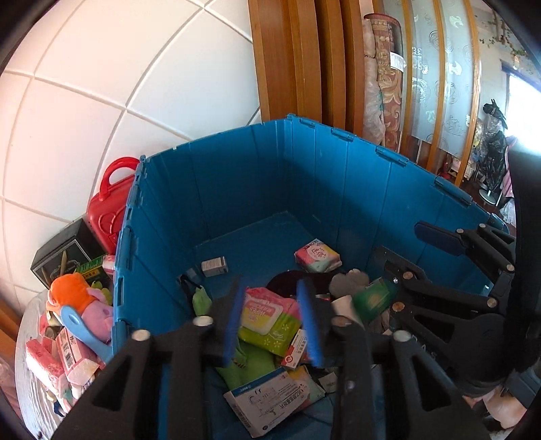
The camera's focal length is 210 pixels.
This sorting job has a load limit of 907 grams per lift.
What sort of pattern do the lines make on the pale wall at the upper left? Large diagonal, diamond-like panels
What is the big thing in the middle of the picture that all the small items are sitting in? A blue crate
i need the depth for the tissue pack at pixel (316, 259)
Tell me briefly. Maybe 18.2 inches.
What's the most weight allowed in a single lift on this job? 907 grams
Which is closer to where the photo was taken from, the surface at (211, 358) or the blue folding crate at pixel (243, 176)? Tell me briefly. The surface at (211, 358) is closer.
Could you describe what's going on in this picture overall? A black gripper is reaching over a large blue crate holding a jumble of small boxes, packets and other items. More colourful things are piled up to the left of the crate. Behind it are a pale panelled wall and some tall brown wooden pieces.
